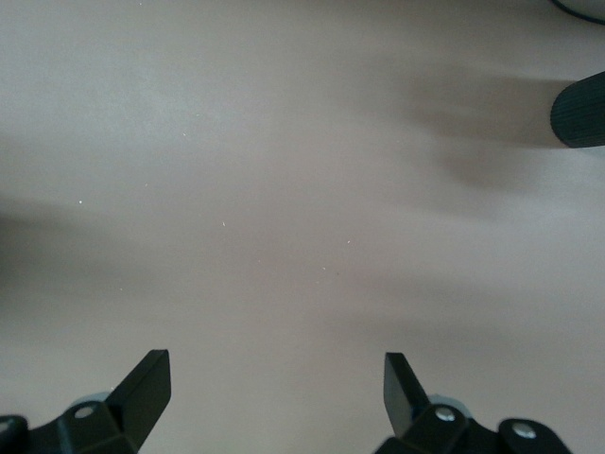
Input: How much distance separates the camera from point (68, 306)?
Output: approximately 57.7 centimeters
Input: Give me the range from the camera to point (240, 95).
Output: approximately 53.3 centimeters
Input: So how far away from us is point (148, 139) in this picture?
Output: approximately 54.2 centimeters
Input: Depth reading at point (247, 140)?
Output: approximately 54.1 centimeters
